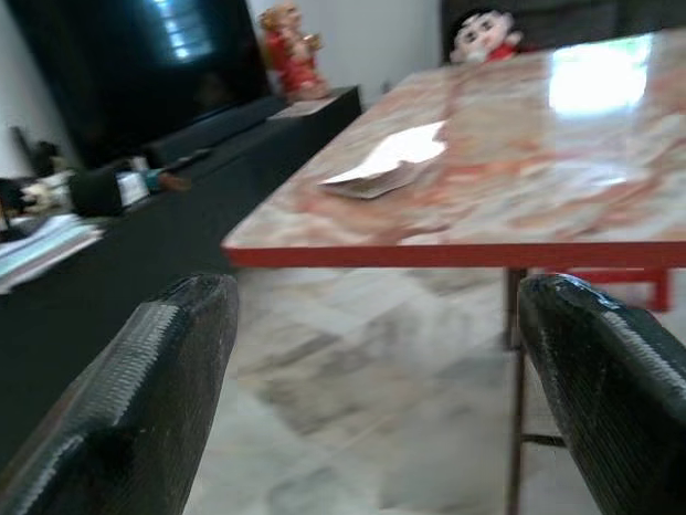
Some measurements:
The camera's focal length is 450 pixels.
1. I want to know how far the point at [42, 316] is from the camera. Tell me briefly.
It's about 0.878 m away.
2. The point at [329, 231] — depth? Tell me briefly.
Somewhere near 0.367 m.
3. Is the point at [367, 501] nearer to the point the photo was taken from than the point at [464, 207]? Answer yes or no.
No.
4. Measure the point at [329, 231] to the point at [464, 207], straight line. Tell me briefly.
I'd say 0.109 m.
